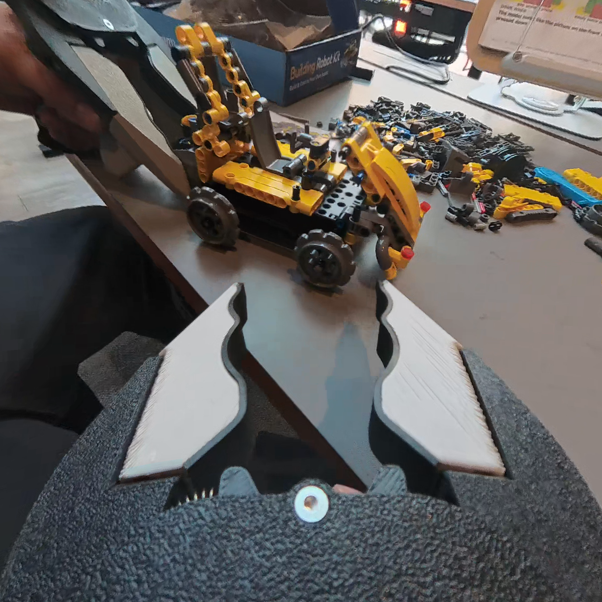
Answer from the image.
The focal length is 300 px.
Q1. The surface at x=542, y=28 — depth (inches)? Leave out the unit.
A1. 16.2

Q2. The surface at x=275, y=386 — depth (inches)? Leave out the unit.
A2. 6.0

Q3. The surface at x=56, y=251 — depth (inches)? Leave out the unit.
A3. 12.4

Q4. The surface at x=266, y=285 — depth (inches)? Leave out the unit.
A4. 7.7

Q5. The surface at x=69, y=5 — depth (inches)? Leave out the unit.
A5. 7.6

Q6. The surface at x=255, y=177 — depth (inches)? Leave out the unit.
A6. 7.8

